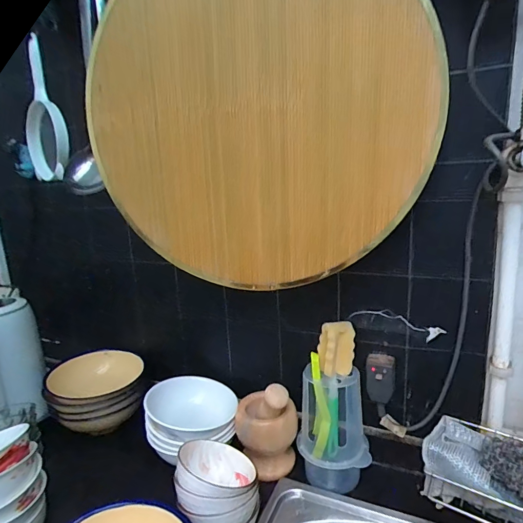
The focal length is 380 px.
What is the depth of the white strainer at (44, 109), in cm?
63.4
